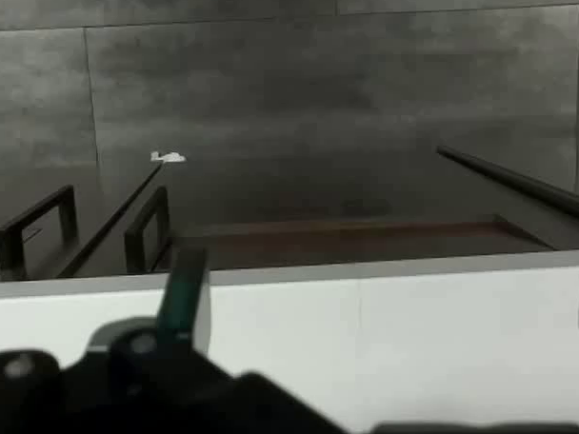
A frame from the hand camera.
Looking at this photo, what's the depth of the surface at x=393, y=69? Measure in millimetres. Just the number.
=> 1404
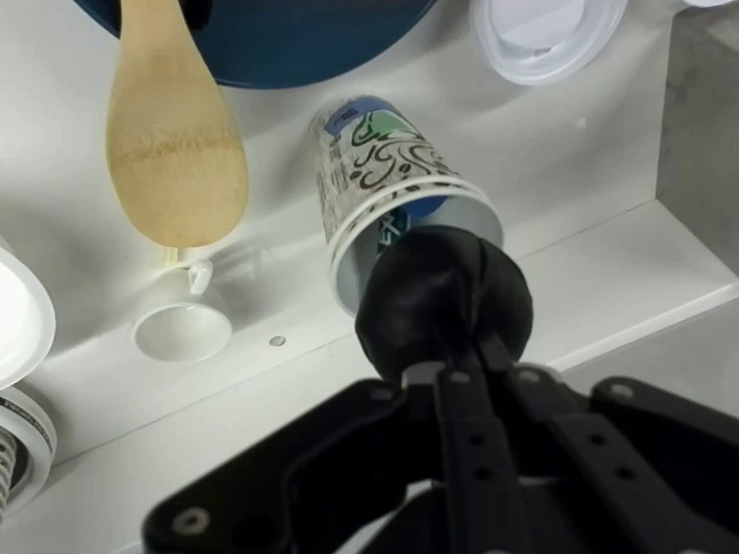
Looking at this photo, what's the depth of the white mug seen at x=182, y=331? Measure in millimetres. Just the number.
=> 390
